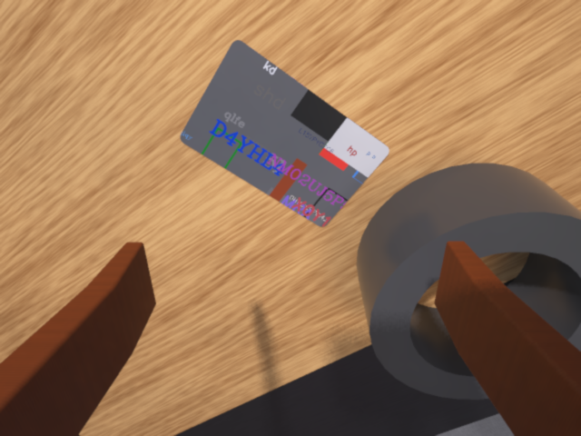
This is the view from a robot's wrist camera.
Q1. Relative to the gripper, is the roll of tape at (489, 227) on the left? Yes or no?
A1. No.

Q2. What's the left-right separation from the fingertips to the card at (280, 136)?
A2. 6 millimeters to the left.

Q3. Looking down the gripper's axis, how far ahead of the tips is the card at (280, 136)?
A3. 87 millimeters.

Q4. Looking through the gripper camera, what's the vertical distance between the gripper's aim line and the card at (280, 136)?
A4. 16 millimeters up.

Q5. Would the hand remain short of the roll of tape at (489, 227) following a 20 millimeters forward move along its axis? Yes or no?
A5. Yes.

